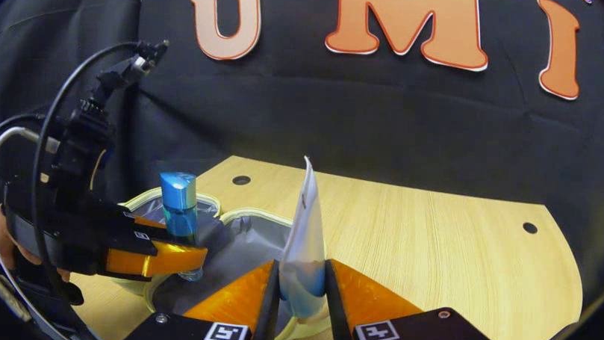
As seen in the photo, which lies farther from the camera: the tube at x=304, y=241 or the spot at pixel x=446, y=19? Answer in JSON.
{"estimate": "spot at pixel x=446, y=19"}
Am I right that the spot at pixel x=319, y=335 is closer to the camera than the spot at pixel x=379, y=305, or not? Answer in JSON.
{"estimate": false}
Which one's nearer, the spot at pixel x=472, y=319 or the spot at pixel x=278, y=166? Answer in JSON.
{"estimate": "spot at pixel x=472, y=319"}
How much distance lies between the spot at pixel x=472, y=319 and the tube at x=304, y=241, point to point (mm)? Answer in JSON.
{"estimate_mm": 398}
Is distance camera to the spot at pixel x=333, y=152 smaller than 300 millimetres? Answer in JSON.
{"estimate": false}
